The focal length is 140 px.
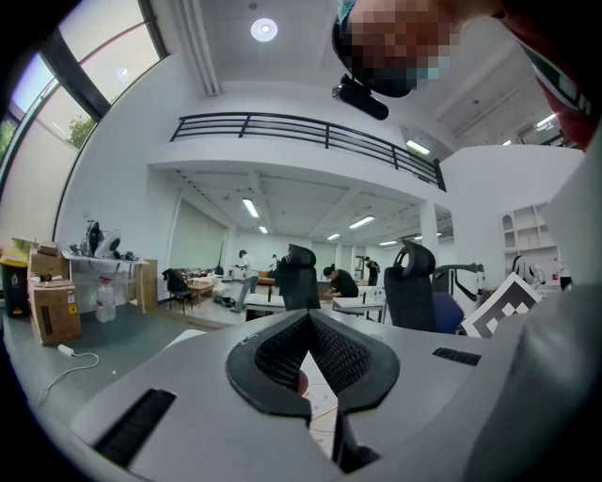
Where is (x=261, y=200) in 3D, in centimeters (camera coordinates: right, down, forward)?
(-113.0, -102.4, 351.7)

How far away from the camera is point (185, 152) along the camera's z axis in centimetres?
161.0

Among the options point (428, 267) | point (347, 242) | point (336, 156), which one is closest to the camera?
point (428, 267)

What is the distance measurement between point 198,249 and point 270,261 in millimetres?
3083

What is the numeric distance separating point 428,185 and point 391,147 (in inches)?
43.03

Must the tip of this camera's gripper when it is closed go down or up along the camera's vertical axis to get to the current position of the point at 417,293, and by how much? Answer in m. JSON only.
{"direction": "down", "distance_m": 0.166}

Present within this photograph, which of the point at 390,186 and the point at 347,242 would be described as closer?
the point at 390,186

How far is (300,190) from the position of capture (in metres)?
2.922

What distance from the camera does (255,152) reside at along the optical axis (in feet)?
5.795

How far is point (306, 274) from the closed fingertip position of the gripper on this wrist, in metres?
1.002

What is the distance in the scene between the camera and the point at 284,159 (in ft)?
5.969

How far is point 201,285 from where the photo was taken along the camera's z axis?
281.2cm

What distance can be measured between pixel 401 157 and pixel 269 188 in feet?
9.616

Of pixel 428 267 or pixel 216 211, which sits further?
pixel 216 211

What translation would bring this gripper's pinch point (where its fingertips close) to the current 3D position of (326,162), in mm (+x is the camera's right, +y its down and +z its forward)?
(314, -1192, 1795)

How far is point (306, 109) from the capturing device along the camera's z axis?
232.5 cm

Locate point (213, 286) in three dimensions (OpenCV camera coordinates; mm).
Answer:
(-2409, 1228, 3307)

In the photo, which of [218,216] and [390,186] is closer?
[390,186]

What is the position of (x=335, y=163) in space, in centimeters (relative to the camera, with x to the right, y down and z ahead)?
(45.1, -114.0, 192.4)

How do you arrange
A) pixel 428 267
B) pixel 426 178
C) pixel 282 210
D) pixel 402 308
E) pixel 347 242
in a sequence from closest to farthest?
pixel 402 308 < pixel 428 267 < pixel 426 178 < pixel 282 210 < pixel 347 242

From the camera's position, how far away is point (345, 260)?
699.1 centimetres

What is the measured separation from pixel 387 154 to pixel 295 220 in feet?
11.058

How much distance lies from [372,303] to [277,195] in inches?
113.49

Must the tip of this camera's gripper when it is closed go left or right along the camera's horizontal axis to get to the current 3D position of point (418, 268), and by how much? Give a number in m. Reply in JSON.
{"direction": "right", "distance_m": 0.449}

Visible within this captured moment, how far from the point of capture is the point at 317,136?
2.185m

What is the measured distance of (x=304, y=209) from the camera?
387.8 cm

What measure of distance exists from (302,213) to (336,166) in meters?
2.336
